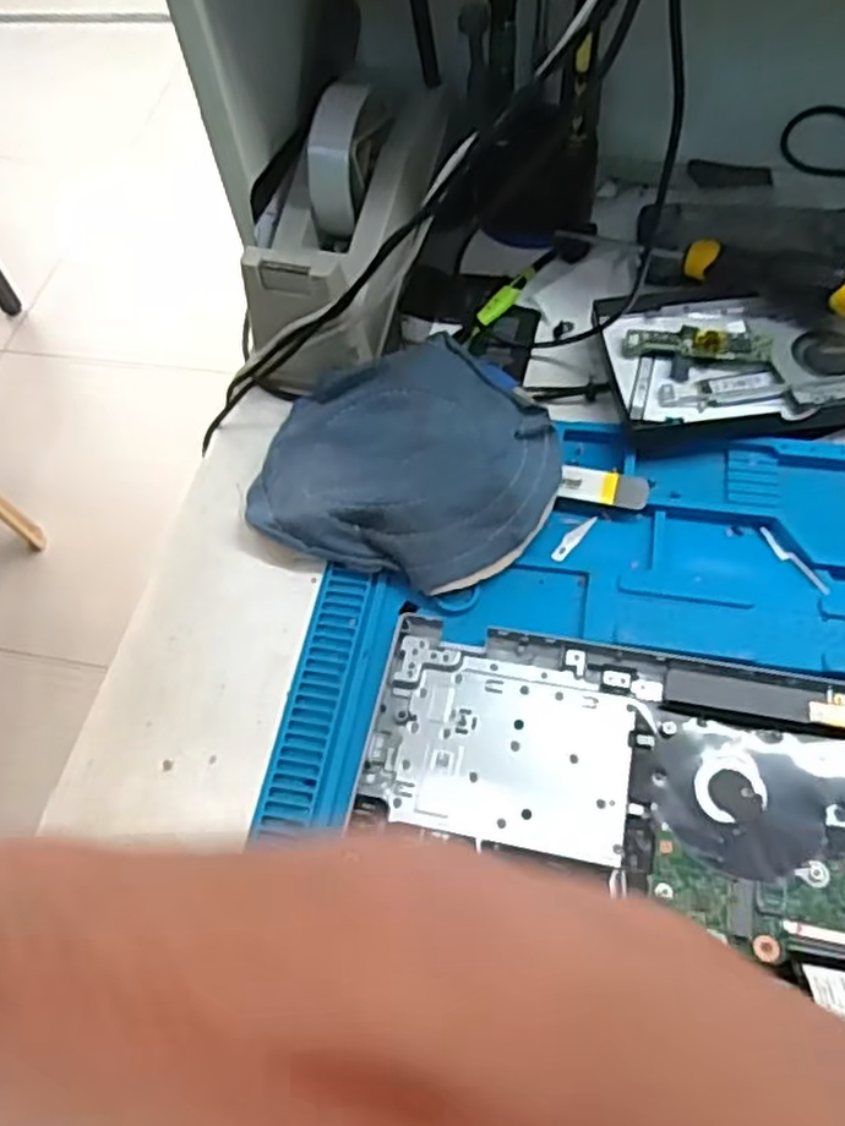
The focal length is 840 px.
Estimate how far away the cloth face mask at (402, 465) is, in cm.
46.2
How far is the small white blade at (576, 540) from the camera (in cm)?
44.1
